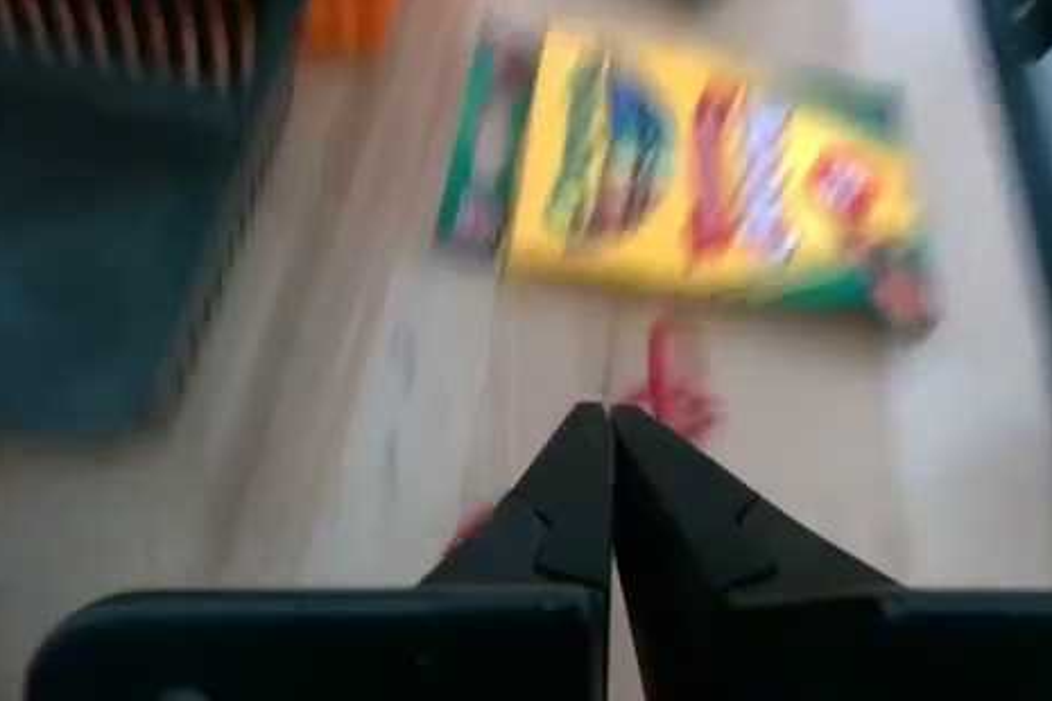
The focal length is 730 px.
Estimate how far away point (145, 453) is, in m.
0.135
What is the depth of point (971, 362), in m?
0.174
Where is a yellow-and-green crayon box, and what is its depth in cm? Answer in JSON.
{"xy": [718, 172], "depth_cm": 17.5}
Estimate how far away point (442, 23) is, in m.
0.199
